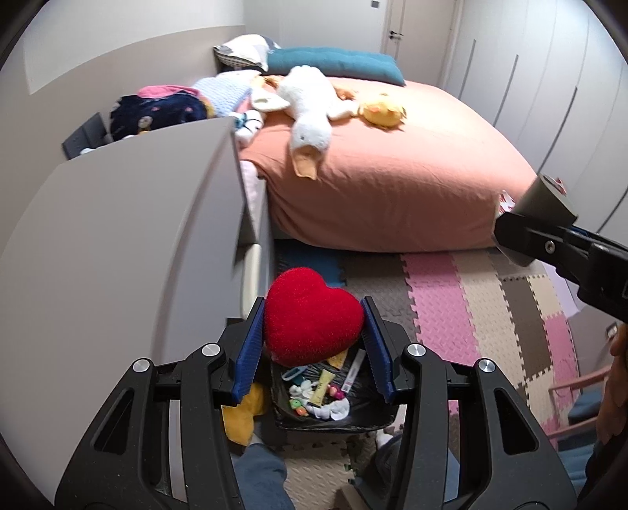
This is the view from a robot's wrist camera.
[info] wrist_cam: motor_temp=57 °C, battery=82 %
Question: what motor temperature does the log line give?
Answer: the log line gives a motor temperature of 57 °C.

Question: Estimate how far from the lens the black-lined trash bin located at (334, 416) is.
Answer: That's 0.65 m.

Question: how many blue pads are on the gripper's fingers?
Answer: there are two blue pads, one on each finger.

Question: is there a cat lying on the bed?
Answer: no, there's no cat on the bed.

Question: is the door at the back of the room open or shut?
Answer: the door at the back is shut.

